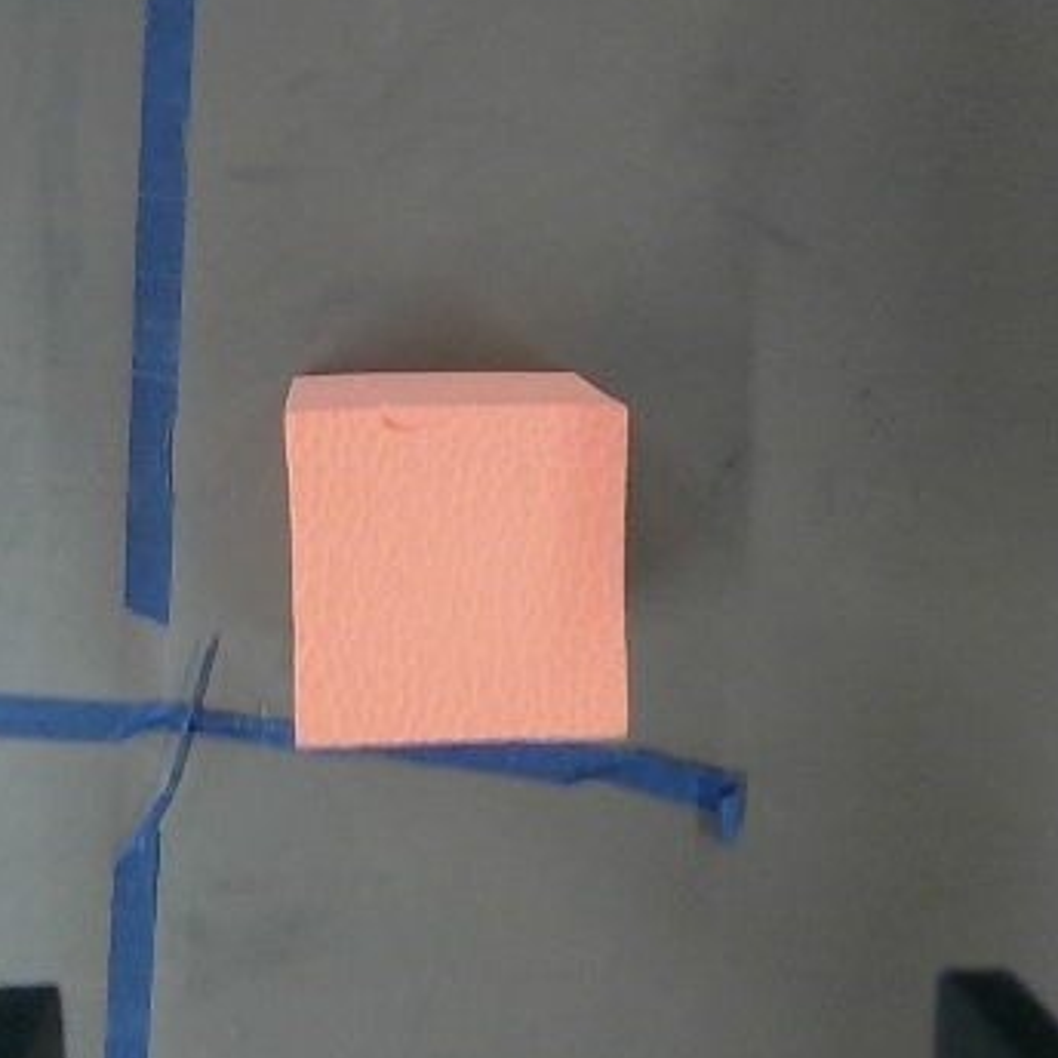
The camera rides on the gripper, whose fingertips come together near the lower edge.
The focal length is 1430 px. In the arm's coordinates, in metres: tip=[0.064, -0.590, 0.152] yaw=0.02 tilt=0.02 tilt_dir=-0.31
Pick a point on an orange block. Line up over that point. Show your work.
Orange block: at (456, 499)
Going straight down, the gripper lands at: (430, 683)
Offset right in the image ≈ 0.002 m
Offset up in the image ≈ 0.048 m
Image right, in the arm's axes = (cos(yaw), sin(yaw)) = (cos(0.02), sin(0.02)) = (1.000, 0.020)
Image up, in the arm's axes = (-sin(yaw), cos(yaw)) = (-0.020, 1.000)
Move = offset right * image right + offset up * image up = 0.002 * (1.000, 0.020) + 0.048 * (-0.020, 1.000) = (0.001, 0.048) m
Target = tip + move = (0.064, -0.590) + (0.001, 0.048) = (0.065, -0.542) m
Length of the move = sqrt(0.001^2 + 0.048^2) = 0.048 m
Lined up to begin with (within 0.02 m)? 0.048 >= 0.02, so no
